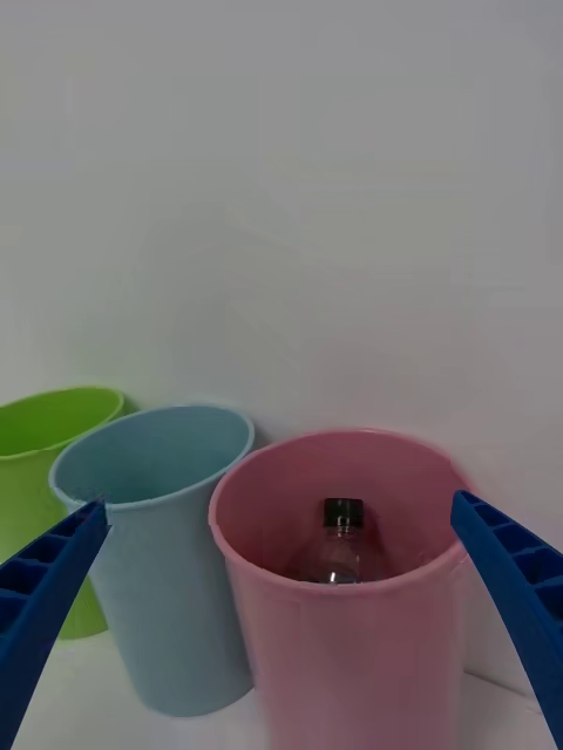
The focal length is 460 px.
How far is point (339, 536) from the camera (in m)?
0.36
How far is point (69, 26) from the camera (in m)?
0.37
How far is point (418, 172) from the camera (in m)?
0.28
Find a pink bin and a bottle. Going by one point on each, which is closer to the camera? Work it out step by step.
Pink bin: pixel (339, 668), depth ~ 24.6 cm
Bottle: pixel (343, 549), depth ~ 36.0 cm
Depths: 24.6 < 36.0
Answer: pink bin
